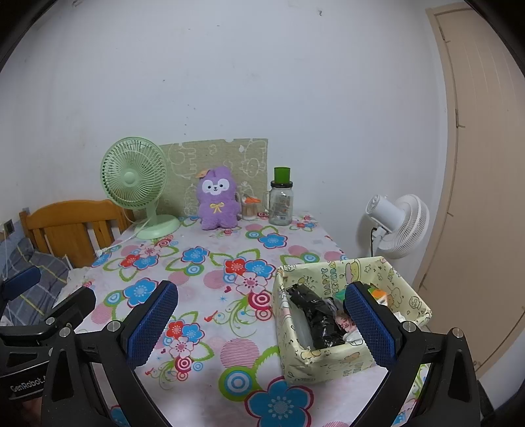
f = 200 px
Operator: If I put my fingers on the left side of the purple plush toy, from the camera's view, are they between the purple plush toy and the white fan?
[a] no [b] yes
Robot: a
Operator: If I drag the white fan straight away from the purple plush toy, which way does it move in the image, left or right?
[a] left [b] right
Robot: b
